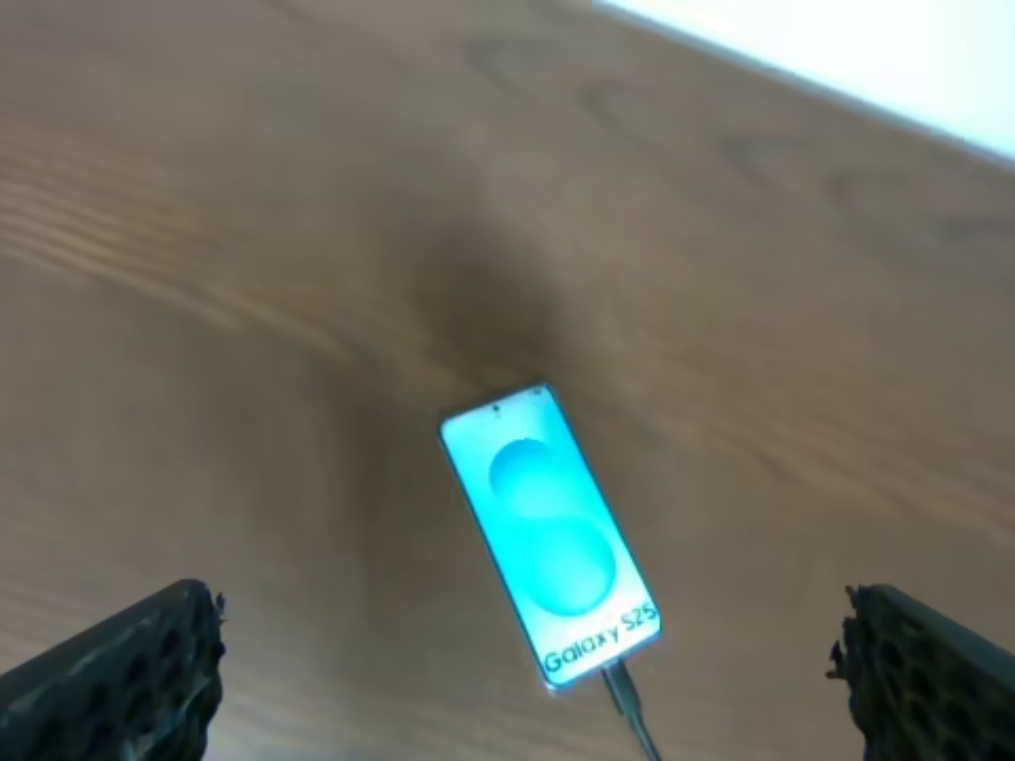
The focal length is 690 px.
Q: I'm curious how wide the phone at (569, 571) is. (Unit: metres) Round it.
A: about 0.07m
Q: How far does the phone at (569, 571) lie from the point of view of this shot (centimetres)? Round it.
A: about 35cm
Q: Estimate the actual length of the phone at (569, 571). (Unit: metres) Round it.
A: about 0.14m
